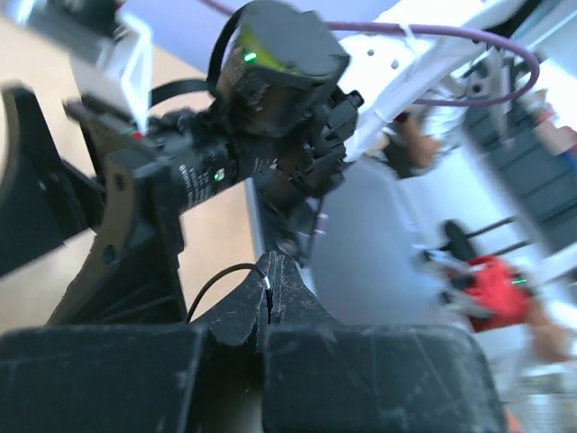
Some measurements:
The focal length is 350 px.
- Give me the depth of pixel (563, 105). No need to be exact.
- 3149 mm
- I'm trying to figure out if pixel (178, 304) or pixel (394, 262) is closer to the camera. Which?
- Pixel (178, 304)
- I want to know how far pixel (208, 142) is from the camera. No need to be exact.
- 209 mm
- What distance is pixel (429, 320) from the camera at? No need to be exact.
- 768 mm
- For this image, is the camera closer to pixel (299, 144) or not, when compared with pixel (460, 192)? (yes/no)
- Yes
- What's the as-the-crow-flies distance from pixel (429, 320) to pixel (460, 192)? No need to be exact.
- 3257 mm
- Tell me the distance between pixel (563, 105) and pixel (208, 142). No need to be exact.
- 3994 mm
